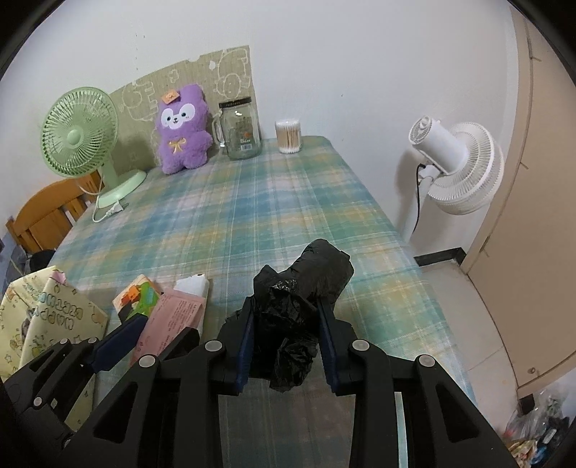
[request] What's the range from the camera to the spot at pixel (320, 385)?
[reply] Approximately 5.7 inches.
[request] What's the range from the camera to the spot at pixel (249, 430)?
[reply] Approximately 4.8 inches.
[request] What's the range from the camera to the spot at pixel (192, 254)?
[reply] Approximately 10.3 inches.
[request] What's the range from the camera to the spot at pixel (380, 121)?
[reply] Approximately 20.7 inches.
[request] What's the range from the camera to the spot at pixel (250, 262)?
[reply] Approximately 9.5 inches.
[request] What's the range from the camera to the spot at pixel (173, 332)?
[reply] Approximately 4.9 inches.
